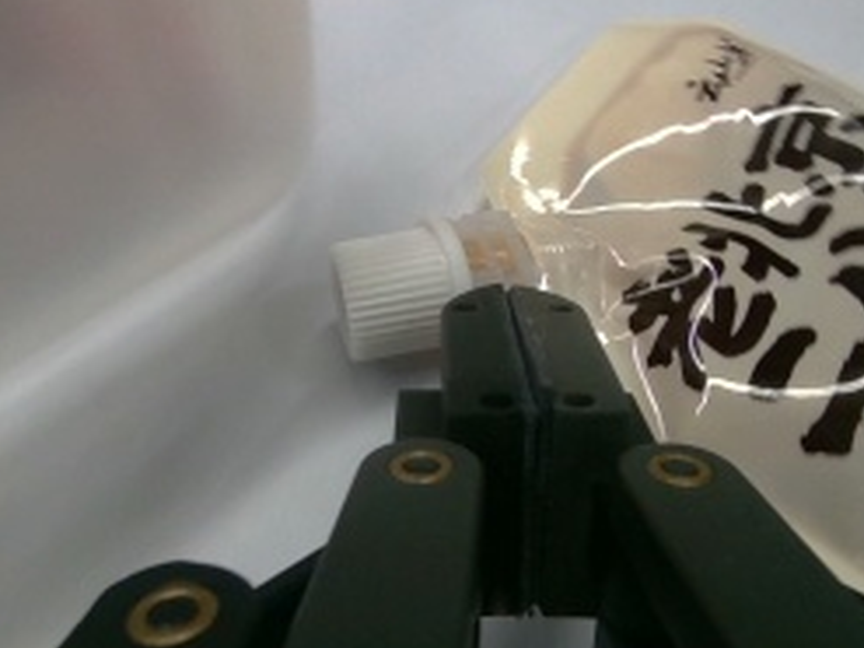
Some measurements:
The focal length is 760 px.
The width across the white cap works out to 1.7 centimeters.
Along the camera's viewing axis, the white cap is 9.9 centimeters out.
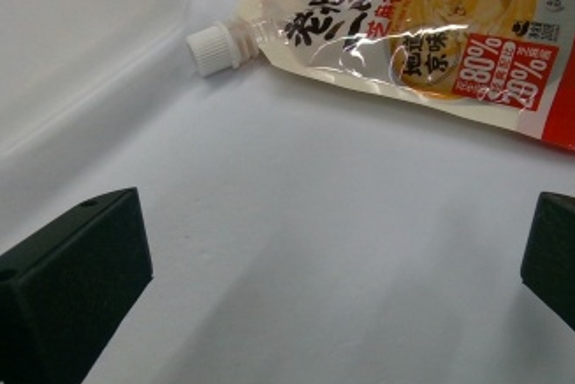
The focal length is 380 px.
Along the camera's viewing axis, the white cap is 15.9 centimeters out.
